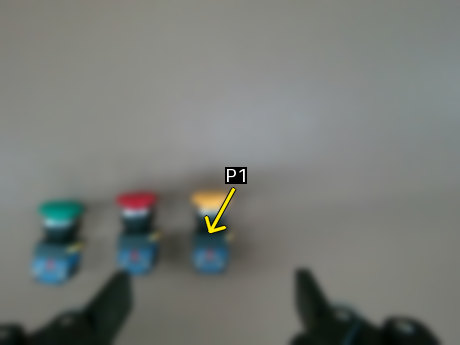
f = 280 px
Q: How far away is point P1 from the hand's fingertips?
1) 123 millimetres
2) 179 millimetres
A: 1
